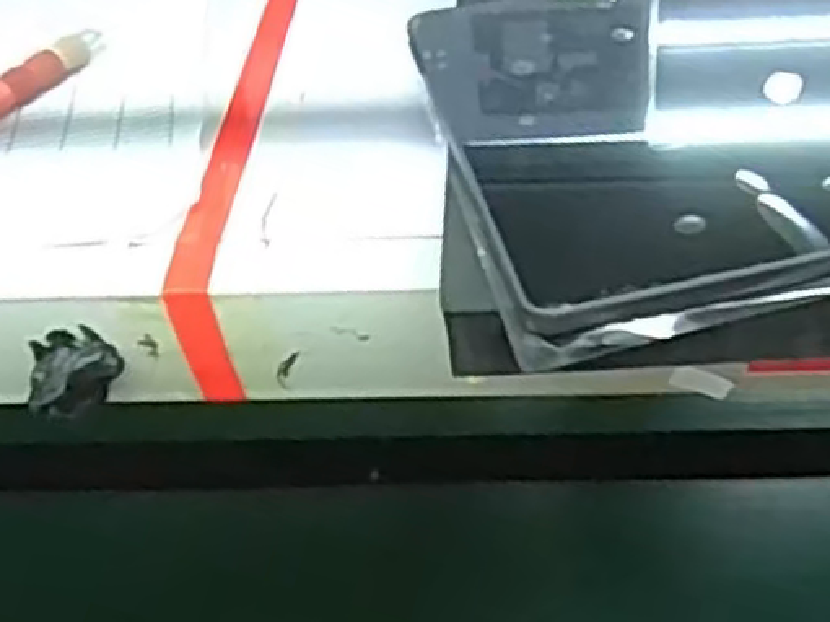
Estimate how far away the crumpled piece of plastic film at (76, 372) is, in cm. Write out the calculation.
Edge pixels: (30, 372), (123, 372)
True size ≈ 3.1 cm
Apparent size = 123 - 30 = 93 px
Focal length ≈ 1120 px
Depth = focal length * true size / apparent size = 1120 * 3.1 / 93 = 37.3 cm
